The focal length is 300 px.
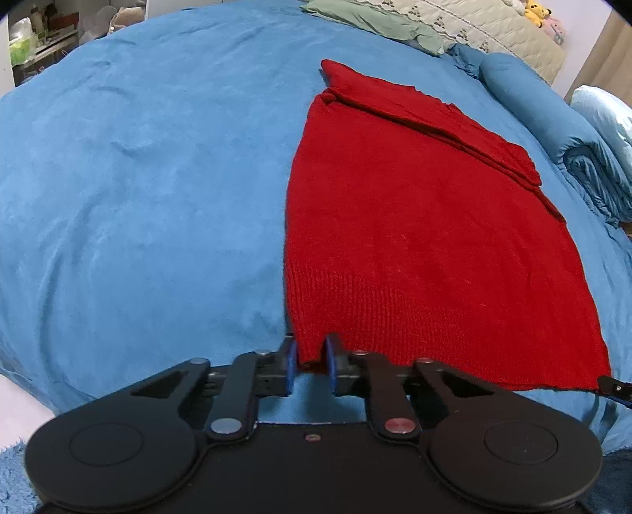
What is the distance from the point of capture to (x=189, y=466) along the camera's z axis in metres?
0.046

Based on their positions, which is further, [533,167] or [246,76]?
[533,167]

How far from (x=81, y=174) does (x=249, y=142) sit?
163 millimetres

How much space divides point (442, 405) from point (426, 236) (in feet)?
0.650

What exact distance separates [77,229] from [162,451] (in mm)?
193

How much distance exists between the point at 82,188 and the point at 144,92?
18.1 centimetres

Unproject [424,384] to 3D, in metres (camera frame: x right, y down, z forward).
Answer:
(0.035, 0.034, 0.084)

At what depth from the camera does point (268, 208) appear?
8.47 inches

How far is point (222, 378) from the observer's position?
0.092 meters

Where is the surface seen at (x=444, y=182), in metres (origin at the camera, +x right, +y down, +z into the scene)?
(0.151, -0.108, 0.306)

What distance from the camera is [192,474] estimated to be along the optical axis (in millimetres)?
45

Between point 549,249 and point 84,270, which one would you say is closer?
point 84,270

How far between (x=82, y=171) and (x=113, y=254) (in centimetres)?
11.0

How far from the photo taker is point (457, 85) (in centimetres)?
74.3

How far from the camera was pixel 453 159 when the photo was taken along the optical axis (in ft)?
1.148

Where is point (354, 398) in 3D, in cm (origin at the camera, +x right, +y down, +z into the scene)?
(2.3, 7.0, 15.7)

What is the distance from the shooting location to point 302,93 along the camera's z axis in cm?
34.4

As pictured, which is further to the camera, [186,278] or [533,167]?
[533,167]

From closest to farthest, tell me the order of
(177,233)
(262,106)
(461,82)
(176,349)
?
(176,349), (177,233), (262,106), (461,82)

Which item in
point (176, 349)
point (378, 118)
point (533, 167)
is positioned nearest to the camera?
point (176, 349)

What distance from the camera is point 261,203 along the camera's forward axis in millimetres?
216

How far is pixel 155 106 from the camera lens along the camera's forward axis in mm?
257

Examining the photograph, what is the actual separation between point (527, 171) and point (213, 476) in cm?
61.4
